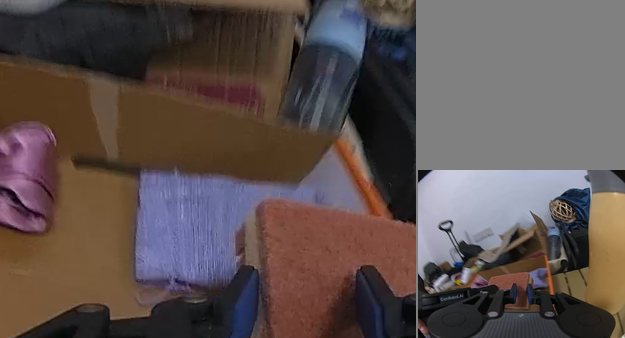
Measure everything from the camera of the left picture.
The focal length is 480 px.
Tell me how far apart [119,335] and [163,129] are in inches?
9.63

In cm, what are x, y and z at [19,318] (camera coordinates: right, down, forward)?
(-10.3, 7.7, 23.2)

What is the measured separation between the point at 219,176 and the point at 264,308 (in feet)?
0.746

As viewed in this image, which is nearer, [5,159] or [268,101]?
[5,159]

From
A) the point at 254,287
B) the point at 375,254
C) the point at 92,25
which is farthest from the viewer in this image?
the point at 92,25

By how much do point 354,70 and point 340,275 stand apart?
0.381m

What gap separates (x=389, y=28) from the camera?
69.5 cm

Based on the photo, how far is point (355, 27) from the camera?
502mm

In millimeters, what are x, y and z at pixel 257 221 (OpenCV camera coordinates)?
(17, 18, 162)

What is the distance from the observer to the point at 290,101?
488mm

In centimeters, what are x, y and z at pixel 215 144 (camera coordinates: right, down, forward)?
(0.5, -1.8, 34.7)

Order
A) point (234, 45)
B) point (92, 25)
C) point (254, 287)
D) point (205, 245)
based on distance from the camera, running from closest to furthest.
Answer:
point (254, 287)
point (205, 245)
point (92, 25)
point (234, 45)

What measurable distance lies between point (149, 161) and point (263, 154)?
0.283 ft

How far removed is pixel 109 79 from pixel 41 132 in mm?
58

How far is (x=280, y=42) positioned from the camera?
18.65 inches

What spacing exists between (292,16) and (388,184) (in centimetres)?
20.2

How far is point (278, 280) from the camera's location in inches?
5.74

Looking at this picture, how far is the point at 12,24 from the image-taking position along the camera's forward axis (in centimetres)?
31.8

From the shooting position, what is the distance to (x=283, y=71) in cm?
48.8

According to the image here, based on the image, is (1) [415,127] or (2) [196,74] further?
(2) [196,74]

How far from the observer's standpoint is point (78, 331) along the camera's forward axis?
3.58 inches

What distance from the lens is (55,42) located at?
31.8cm

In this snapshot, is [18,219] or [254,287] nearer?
[254,287]
